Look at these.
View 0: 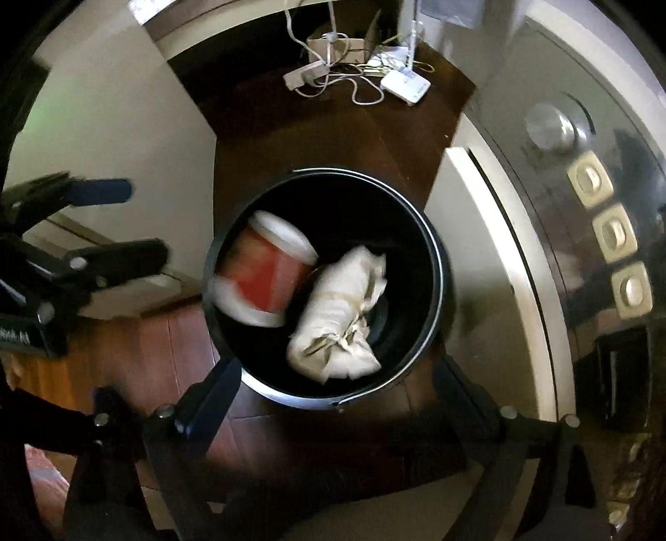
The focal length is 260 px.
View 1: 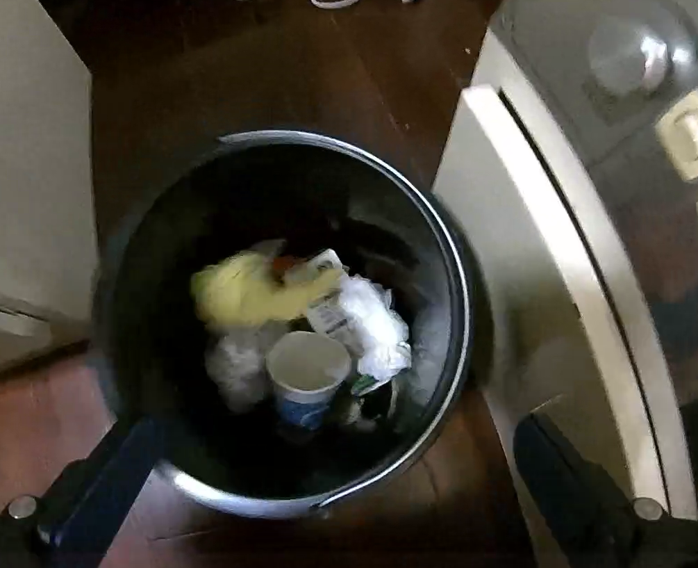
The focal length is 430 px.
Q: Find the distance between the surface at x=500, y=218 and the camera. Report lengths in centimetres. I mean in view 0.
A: 16.1 centimetres.
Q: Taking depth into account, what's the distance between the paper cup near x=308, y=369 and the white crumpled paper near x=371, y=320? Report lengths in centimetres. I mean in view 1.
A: 7.0 centimetres.
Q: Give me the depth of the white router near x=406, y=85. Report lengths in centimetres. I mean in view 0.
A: 53.0 centimetres.
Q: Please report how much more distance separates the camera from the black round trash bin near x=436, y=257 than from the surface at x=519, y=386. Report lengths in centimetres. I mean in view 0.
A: 5.7 centimetres.
